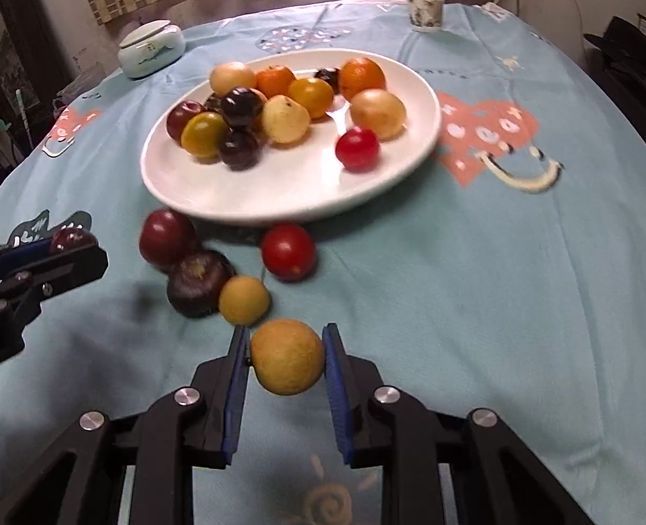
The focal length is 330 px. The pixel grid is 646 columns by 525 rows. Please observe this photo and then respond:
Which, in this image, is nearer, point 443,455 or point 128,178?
point 443,455

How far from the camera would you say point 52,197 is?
0.285 meters

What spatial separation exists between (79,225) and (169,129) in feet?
0.423

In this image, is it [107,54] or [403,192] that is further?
[107,54]

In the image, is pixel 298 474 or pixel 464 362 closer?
pixel 298 474

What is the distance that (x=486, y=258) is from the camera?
0.183 metres

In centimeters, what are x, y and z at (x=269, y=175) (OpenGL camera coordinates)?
(-4.0, 6.6, -24.0)

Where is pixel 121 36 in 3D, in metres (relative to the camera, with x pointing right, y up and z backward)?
(-0.875, 1.019, -0.985)

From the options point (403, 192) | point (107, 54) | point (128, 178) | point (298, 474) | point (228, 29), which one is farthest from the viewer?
point (107, 54)

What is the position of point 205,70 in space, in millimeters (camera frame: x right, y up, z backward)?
(-174, 295, -414)

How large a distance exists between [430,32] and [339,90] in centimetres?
27.9

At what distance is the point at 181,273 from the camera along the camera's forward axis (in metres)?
0.180

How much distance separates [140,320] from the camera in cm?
18.4

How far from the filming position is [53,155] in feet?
1.132

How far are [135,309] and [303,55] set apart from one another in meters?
0.312

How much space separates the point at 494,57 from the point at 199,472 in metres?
0.522

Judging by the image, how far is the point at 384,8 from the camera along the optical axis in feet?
1.612

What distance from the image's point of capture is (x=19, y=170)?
35.2 cm

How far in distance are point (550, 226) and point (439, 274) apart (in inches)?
3.80

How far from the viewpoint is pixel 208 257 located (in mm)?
187

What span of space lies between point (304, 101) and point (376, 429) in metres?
0.256

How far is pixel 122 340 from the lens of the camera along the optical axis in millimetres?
176

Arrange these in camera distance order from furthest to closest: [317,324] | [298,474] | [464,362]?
[317,324], [464,362], [298,474]
